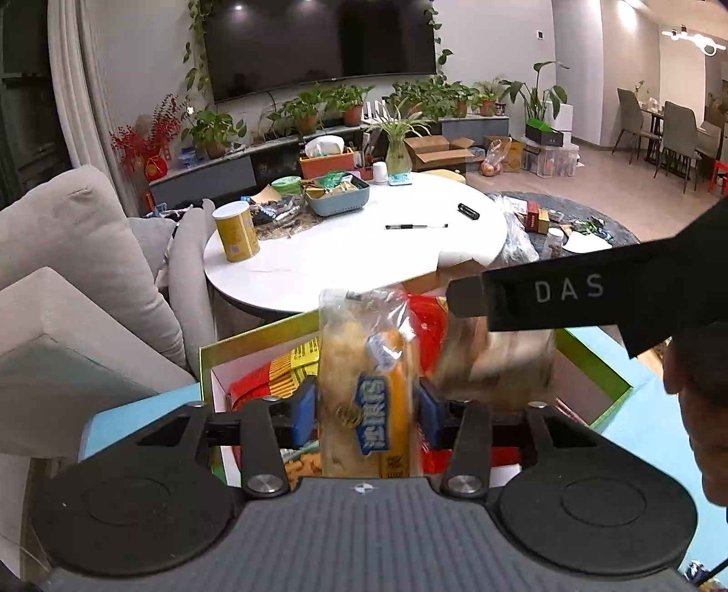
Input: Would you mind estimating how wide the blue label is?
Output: 0.010 metres.
